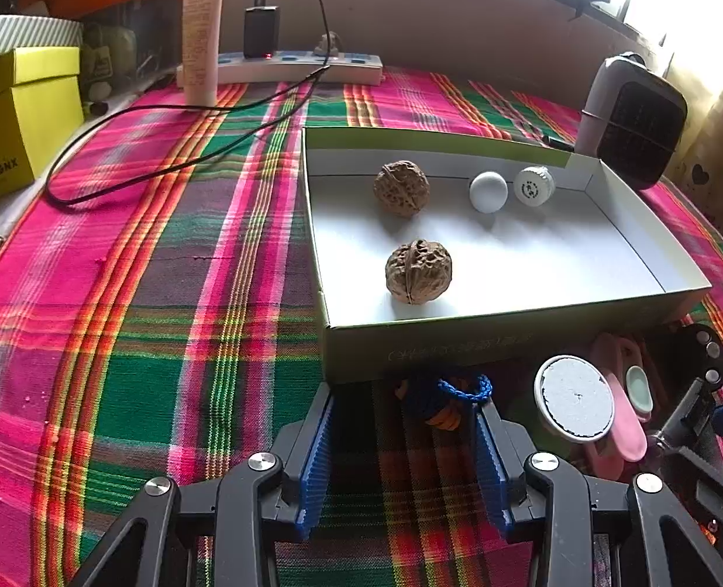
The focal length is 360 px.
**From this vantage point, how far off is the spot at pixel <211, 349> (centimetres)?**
13.7 centimetres

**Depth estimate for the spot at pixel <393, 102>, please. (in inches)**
13.4 inches

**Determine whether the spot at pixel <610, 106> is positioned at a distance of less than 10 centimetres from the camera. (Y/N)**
N

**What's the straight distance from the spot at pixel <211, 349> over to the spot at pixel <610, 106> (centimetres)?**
37.0 centimetres

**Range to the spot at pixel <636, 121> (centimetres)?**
24.4 centimetres

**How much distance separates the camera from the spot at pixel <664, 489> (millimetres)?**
51 millimetres

